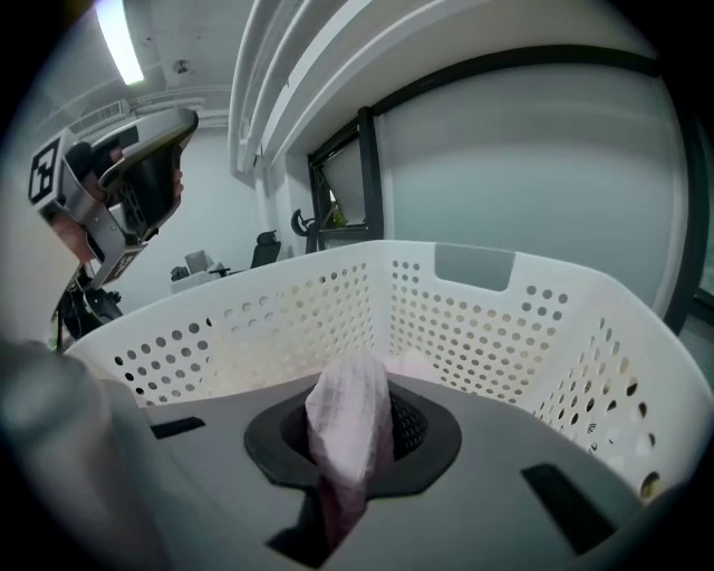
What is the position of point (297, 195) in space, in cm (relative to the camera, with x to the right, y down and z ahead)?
(-66.0, -97.7, 160.5)

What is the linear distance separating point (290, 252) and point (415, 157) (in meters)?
1.780

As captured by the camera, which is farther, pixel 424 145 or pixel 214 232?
pixel 214 232

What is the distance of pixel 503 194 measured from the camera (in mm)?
558

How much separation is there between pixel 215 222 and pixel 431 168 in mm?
2708

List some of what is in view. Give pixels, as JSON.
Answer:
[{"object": "basket walls", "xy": [491, 325]}, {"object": "pink cloth", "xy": [348, 429]}]

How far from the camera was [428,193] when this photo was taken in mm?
853

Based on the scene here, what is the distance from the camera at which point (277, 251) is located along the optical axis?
68.76 inches

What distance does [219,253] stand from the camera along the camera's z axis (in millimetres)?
2027

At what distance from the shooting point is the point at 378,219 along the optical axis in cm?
112.2

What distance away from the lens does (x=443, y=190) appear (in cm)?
78.0

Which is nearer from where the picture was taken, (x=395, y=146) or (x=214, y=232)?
(x=395, y=146)

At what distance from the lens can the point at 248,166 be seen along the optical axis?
5.758 ft

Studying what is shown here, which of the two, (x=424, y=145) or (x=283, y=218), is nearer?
(x=424, y=145)

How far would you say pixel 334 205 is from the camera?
184.3cm

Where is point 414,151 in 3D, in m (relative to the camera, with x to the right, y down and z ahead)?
(0.327, -0.804, 0.805)

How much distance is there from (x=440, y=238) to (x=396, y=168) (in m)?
0.537

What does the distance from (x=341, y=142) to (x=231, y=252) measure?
84.94 inches
